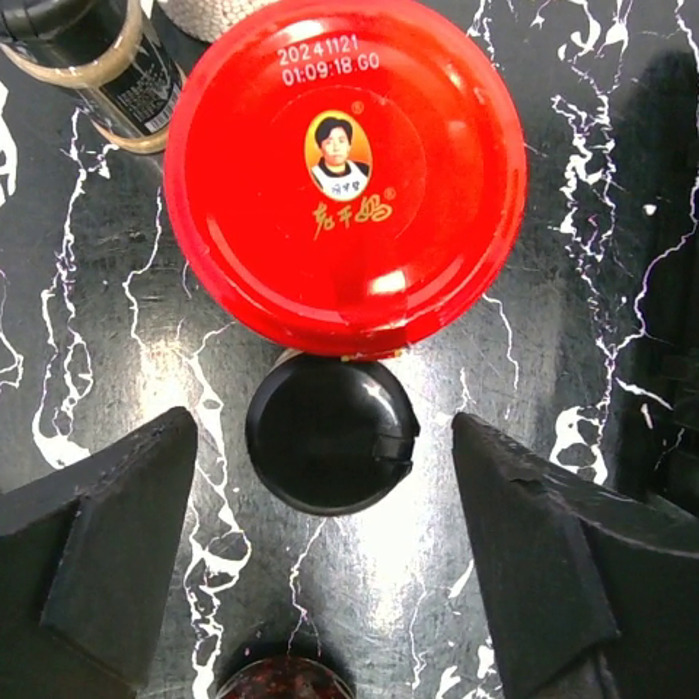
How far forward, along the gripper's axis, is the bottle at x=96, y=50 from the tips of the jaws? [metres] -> 0.073 metres.
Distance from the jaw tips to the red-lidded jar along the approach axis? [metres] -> 0.006 metres.
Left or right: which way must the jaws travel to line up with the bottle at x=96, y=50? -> Left.
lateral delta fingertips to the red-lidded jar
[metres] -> 0.004 metres to the right.
